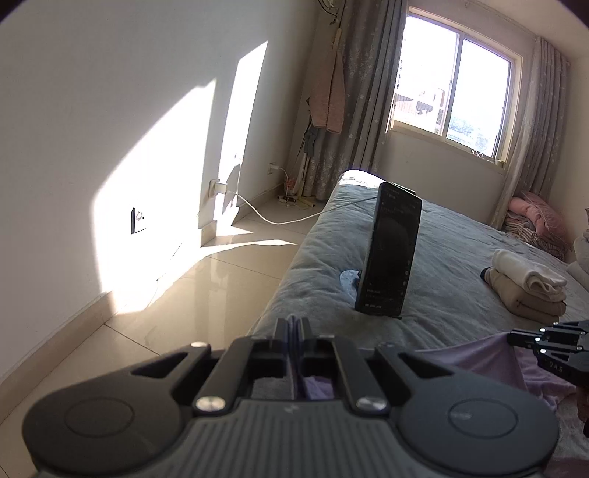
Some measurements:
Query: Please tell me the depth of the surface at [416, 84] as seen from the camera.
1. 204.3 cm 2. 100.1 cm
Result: 1
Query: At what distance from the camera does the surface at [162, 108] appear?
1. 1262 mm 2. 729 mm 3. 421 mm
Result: 2
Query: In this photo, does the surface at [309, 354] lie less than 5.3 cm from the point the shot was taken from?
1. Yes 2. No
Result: 2
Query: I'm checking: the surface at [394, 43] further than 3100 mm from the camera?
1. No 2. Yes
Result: 1
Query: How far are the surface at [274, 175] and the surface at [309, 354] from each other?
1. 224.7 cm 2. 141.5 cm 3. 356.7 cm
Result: 1
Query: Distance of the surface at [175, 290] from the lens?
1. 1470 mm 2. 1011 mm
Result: 2
